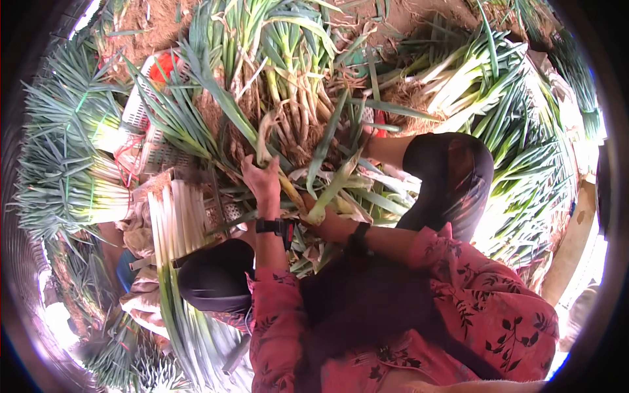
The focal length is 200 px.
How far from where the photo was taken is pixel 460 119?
0.54 metres

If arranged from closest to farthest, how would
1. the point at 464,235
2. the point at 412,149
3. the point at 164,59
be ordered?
the point at 464,235 < the point at 412,149 < the point at 164,59

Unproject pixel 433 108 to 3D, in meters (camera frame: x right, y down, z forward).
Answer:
(0.430, -0.282, 0.537)

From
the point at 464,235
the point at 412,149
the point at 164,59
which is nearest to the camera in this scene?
the point at 464,235

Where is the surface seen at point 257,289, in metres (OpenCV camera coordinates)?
(-0.087, 0.176, 0.322)

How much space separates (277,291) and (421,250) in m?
0.27

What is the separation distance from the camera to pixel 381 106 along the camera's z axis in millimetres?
594

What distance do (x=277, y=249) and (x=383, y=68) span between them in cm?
83.2

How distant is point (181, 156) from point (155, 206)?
0.852 feet

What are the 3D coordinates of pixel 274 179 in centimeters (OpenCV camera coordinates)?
(-6.6, -2.5, 41.1)

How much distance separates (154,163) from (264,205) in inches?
23.39

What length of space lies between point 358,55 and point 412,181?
1.919 feet

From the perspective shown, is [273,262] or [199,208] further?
[199,208]

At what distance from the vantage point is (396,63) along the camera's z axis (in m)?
0.70

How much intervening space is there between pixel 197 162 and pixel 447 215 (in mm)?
964

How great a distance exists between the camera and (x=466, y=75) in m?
0.48

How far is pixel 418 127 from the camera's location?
556mm

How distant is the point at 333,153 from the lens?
2.185 ft

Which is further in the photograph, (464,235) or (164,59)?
(164,59)

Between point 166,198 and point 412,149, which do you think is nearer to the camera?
point 412,149

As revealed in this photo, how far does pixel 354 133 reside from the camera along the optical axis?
0.64m

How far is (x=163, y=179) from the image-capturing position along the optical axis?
0.55 m

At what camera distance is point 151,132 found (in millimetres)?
550
